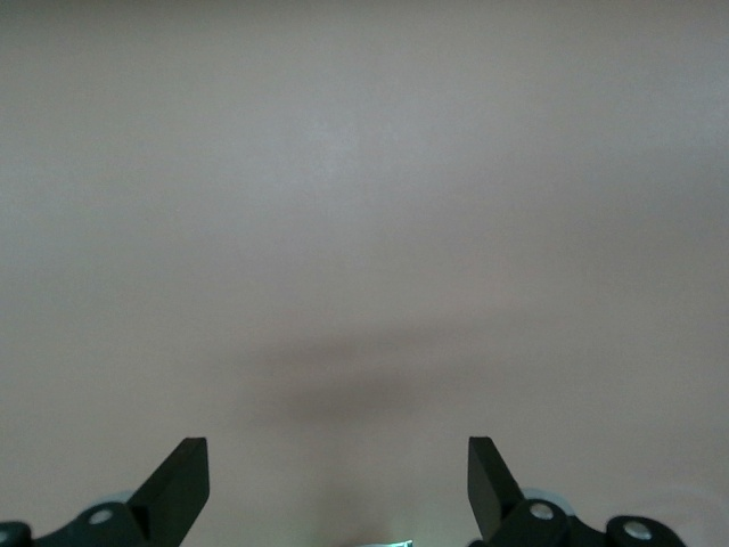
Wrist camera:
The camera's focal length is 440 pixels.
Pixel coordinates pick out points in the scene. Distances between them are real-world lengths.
the spot at (531, 391) to the spot at (500, 332) straight line - 10.0 cm
the spot at (195, 479) observed depth - 14.0 cm
line length the spot at (187, 483) to the spot at (383, 406) - 51.3 cm
real distance the spot at (550, 323) to the spot at (195, 479) - 56.7 cm
camera-to-spot at (383, 406) distance - 62.8 cm
the spot at (187, 483) or the spot at (500, 332) nearer camera - the spot at (187, 483)
the spot at (337, 392) camera depth - 62.4 cm
the spot at (550, 323) camera range - 61.5 cm
